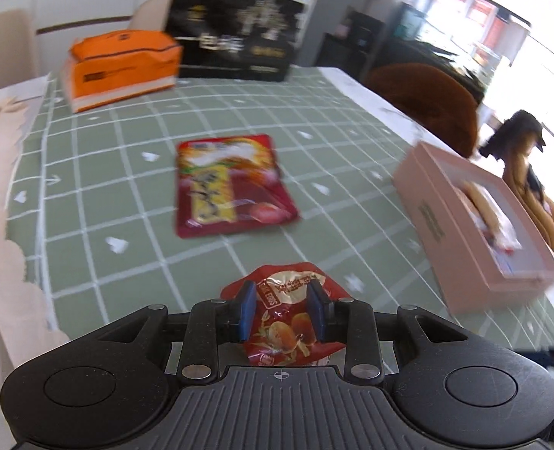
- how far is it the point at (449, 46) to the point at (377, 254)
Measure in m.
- 2.483 meters
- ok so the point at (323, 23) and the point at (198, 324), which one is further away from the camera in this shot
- the point at (323, 23)
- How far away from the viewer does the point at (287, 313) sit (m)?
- 0.134 meters
